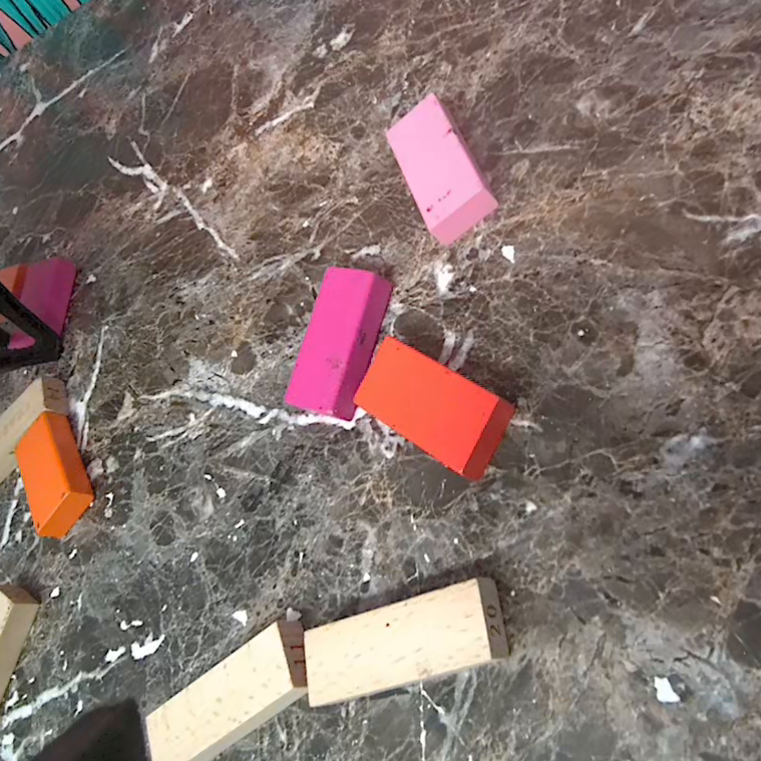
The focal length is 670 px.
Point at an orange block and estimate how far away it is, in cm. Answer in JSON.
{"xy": [417, 397], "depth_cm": 25.9}
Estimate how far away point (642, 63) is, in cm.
27.3
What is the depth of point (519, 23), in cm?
31.0
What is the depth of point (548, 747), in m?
0.214
